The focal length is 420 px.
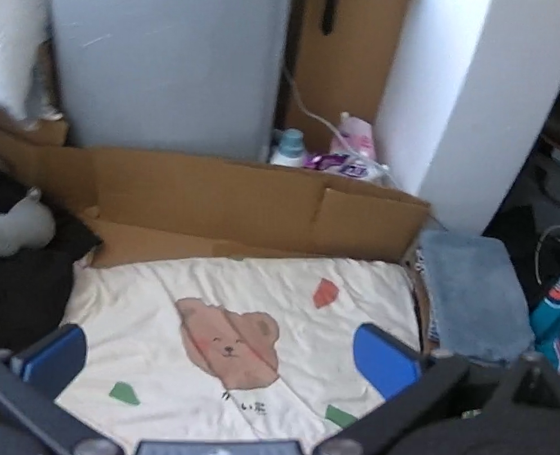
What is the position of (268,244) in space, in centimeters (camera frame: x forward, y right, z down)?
(98.5, -2.7, 4.0)

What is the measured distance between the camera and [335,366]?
77.5 centimetres

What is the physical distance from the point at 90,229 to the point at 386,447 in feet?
3.254

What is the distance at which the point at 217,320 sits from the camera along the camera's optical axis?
2.635ft

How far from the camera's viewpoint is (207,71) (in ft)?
2.434

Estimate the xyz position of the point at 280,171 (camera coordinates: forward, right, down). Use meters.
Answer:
(0.842, 0.002, -0.114)

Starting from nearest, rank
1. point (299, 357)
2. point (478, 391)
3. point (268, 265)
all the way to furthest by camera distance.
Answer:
point (478, 391) < point (299, 357) < point (268, 265)

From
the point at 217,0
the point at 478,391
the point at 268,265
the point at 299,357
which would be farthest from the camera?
the point at 268,265

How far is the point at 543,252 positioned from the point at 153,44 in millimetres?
1077

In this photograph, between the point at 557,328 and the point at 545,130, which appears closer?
the point at 557,328

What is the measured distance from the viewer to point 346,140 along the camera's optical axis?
101.8 centimetres

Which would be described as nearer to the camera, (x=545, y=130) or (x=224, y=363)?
(x=224, y=363)

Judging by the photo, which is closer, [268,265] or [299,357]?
[299,357]

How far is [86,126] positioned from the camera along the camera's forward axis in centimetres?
80.9

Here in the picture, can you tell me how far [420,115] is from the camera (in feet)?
2.808

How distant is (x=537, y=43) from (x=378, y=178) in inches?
18.03

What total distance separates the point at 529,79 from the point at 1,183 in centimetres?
114.6

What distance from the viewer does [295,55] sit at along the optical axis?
3.239 ft

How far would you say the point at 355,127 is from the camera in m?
1.011

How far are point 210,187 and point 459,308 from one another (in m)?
0.574

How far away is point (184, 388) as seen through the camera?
68.7cm

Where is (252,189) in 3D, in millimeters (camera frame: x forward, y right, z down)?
(878, -57, -81)

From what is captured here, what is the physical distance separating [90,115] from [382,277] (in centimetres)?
74.5
